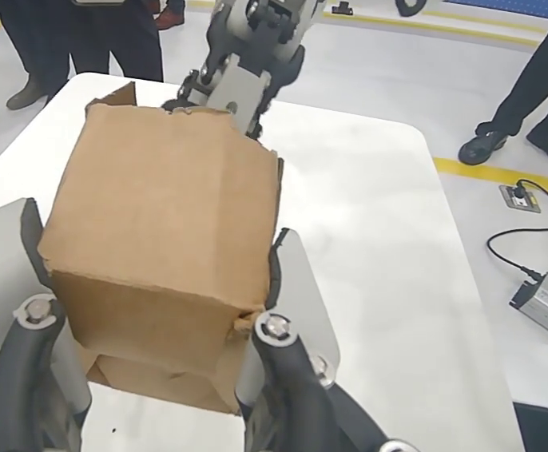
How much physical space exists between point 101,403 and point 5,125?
64.56 inches

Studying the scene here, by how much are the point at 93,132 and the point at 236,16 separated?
0.335 ft

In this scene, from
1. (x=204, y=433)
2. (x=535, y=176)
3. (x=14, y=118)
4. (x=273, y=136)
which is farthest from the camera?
(x=535, y=176)

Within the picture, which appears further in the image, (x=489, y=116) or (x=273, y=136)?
(x=489, y=116)

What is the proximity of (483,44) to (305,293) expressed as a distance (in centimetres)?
316.4

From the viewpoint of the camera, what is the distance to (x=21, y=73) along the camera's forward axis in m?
1.76

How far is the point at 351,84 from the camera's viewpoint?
2.16 metres

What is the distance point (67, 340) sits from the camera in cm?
8.0

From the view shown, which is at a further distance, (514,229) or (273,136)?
(514,229)

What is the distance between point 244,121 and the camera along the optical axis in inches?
6.87

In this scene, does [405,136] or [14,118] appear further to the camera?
[14,118]

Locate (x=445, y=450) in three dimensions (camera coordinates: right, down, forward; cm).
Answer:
(13.5, 17.9, 33.8)

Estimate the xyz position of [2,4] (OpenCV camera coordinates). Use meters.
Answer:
(-0.956, -0.823, 1.176)

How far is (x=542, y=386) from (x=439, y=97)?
1.76 metres

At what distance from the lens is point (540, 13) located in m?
3.05

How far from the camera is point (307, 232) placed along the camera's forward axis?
47.4cm

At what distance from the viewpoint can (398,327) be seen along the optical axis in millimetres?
412

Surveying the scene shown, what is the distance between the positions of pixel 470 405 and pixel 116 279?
0.37m

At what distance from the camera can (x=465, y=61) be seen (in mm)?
2534

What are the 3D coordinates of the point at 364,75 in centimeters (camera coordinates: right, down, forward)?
(47.0, -80.3, 224.8)

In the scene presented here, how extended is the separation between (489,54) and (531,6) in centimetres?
75.7

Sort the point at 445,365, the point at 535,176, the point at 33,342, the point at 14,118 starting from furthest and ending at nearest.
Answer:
the point at 535,176, the point at 14,118, the point at 445,365, the point at 33,342

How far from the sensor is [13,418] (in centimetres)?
5.9
